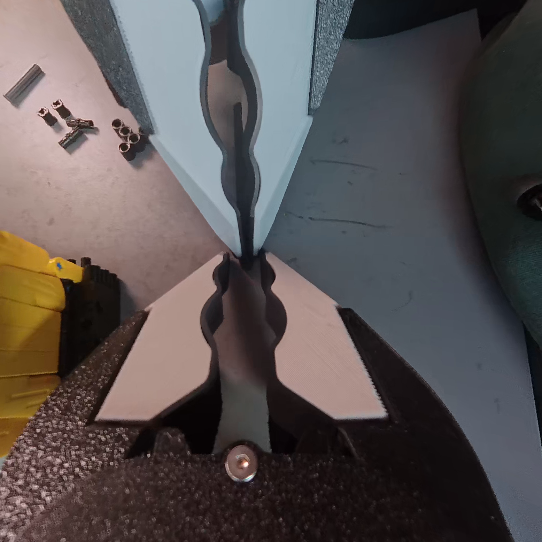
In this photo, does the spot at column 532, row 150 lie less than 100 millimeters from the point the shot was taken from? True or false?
False
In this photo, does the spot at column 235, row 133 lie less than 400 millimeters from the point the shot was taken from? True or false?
True
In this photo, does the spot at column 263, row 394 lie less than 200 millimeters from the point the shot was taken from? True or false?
True
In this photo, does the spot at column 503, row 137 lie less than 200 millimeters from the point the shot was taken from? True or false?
True
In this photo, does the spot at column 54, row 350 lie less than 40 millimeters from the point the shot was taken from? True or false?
False
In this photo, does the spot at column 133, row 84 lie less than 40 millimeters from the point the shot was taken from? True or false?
False
